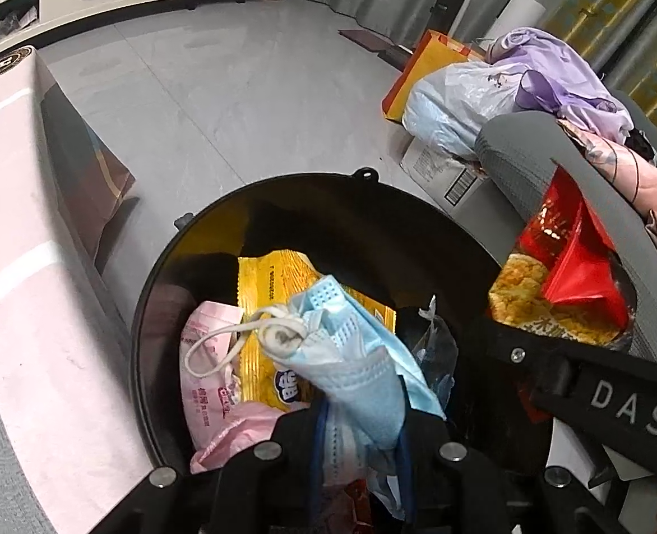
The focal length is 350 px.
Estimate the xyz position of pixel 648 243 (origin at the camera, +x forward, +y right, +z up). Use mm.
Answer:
(448, 608, 66)

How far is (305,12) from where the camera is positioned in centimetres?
168.4

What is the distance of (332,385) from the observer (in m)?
0.094

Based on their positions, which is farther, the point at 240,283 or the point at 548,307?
the point at 240,283

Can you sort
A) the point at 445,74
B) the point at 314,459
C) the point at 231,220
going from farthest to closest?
the point at 445,74 → the point at 231,220 → the point at 314,459

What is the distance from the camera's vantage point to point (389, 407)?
0.092m

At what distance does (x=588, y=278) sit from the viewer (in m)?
0.090

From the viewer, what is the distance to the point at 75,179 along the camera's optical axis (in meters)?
0.399

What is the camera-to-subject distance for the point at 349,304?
12.3cm

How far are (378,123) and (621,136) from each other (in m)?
0.757

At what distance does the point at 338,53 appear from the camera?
4.514ft

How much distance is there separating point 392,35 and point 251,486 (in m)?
2.251

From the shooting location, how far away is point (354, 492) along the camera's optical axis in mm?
154

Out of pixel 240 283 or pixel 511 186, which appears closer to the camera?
pixel 240 283

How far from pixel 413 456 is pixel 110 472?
10.8 cm

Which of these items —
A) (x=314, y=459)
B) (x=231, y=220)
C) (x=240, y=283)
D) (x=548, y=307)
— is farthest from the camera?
(x=240, y=283)

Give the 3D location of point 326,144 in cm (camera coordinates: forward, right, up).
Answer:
(92.0, -1.0, 34.0)

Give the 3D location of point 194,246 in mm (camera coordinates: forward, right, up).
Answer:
(161, -66, 11)

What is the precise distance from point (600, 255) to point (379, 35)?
2.207 meters

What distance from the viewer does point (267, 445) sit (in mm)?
78

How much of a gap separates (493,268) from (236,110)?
913 millimetres

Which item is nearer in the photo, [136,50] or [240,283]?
[240,283]

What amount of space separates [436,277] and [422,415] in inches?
6.51
